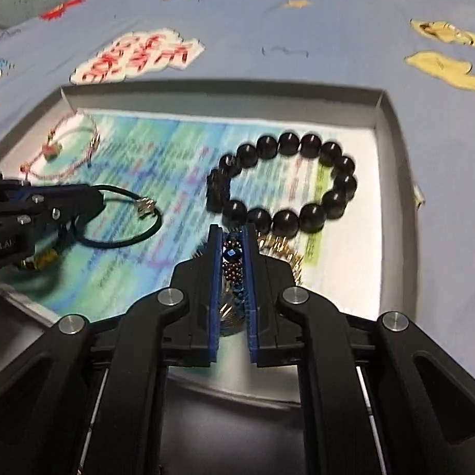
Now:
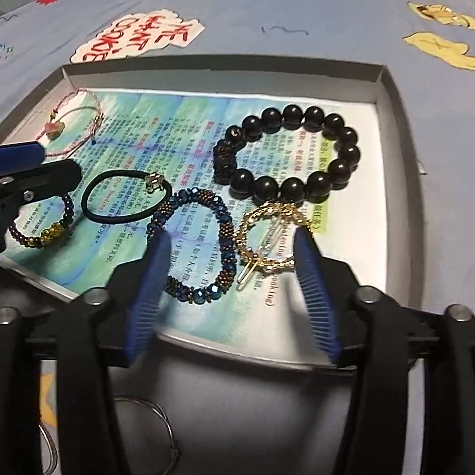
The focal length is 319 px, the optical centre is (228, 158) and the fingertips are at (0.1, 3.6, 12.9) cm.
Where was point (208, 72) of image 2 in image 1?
[204, 97]
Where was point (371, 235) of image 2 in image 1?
[366, 269]
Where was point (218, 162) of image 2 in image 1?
[211, 191]
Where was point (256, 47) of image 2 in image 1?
[254, 70]
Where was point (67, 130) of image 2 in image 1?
[64, 152]
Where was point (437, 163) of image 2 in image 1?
[436, 191]
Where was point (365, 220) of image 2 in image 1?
[359, 253]
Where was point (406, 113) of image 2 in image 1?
[403, 139]
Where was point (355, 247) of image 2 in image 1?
[349, 281]
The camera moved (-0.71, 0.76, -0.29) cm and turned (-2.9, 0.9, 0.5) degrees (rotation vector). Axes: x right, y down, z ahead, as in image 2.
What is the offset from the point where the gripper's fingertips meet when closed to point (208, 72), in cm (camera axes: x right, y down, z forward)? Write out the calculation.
Same point in image 1: (204, 97)
Lens distortion: small
Corrected for the turn = (204, 97) rotated by (2.9, -0.9, -0.5) degrees = (198, 80)
Disparity in x = 198 - 208 = -10 px
Pixels from centre = 198 - 228 = -30 px
Depth = (focal length × move right - pixels from centre × move ahead) / disparity = (319 × (-0.71) - (-30) × (-0.29)) / (-10) = (-226.49 - 8.7) / (-10) = -235.19 / (-10) = 23.5 cm
Right of the camera ≈ -1.5 cm
Down from the camera ≈ -6.5 cm
From the fingertips = (right, down, depth) - fingertips = (-1.5, -6.5, 23.5) - (0.1, 3.6, 12.9) = (-1.6, -10.1, 10.6) cm
Is that point where the fingertips would close? no
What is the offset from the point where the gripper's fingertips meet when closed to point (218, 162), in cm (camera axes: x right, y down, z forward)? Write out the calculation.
Same point in image 1: (211, 191)
Lens distortion: small
Corrected for the turn = (211, 191) rotated by (2.9, -0.9, -0.5) degrees = (206, 175)
Disparity in y = 175 - 162 = 13 px
Pixels from centre = 175 - 158 = 17 px
Depth = (focal length × move down - pixels from centre × move ahead) / disparity = (319 × 0.76 - 17 × (-0.29)) / 13 = (242.44 - (-4.93)) / 13 = 247.37 / 13 = 19.0 cm
Right of the camera = (x - centre x) × depth / focal length = (218 - 228) × 19.0 / 319 = -0.6 cm
Down from the camera = (y - centre y) × depth / focal length = (162 - 158) × 19.0 / 319 = 0.2 cm
From the fingertips = (right, down, depth) - fingertips = (-0.6, 0.2, 19.0) - (0.1, 3.6, 12.9) = (-0.7, -3.4, 6.1) cm
Is that point where the fingertips would close? no
